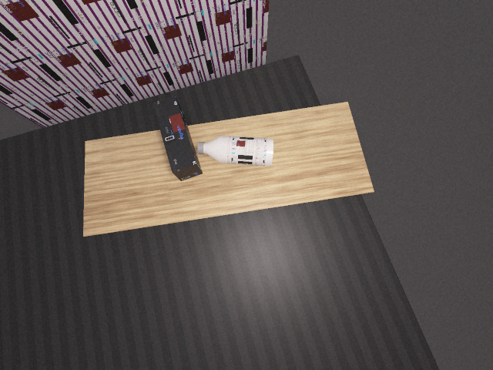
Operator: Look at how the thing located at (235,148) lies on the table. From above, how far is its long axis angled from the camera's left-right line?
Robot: 5 degrees
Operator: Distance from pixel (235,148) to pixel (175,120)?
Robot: 15.4 cm
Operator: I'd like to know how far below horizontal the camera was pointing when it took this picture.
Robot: 74 degrees
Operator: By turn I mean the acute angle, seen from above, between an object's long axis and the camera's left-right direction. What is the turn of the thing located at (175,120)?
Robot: 71 degrees
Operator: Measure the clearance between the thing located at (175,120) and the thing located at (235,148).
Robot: 0.7 cm
